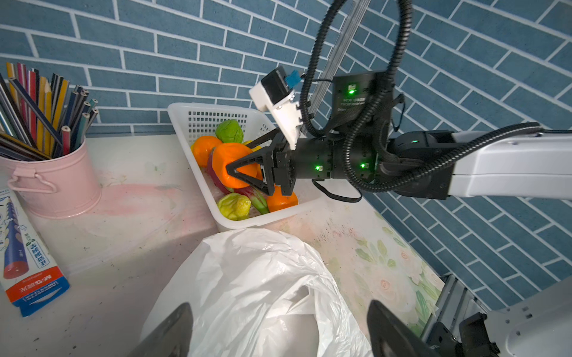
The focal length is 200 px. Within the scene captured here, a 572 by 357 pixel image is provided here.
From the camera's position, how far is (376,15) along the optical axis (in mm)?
629

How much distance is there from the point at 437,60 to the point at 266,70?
47.7 centimetres

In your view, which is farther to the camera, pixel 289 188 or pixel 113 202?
pixel 113 202

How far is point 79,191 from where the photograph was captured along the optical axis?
322 millimetres

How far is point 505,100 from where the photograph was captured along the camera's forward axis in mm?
469

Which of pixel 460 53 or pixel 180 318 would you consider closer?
pixel 180 318

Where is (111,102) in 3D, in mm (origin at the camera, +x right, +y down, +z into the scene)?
(-382, -199, 459)

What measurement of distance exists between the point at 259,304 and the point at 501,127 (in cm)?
67.5

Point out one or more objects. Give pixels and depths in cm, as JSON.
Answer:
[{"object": "white perforated basket", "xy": [210, 107], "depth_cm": 52.0}]

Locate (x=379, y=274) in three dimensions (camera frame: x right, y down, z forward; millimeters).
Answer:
(260, 190, 513)

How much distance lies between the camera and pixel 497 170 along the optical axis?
0.191m

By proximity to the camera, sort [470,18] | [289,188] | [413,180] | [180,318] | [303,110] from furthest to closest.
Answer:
[470,18], [289,188], [303,110], [413,180], [180,318]

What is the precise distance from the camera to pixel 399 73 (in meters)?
0.614

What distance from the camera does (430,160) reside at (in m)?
0.210

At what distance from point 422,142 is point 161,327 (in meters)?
0.274

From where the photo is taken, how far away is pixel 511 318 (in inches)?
11.71

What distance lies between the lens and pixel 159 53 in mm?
445

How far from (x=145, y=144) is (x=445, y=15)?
2.699 ft
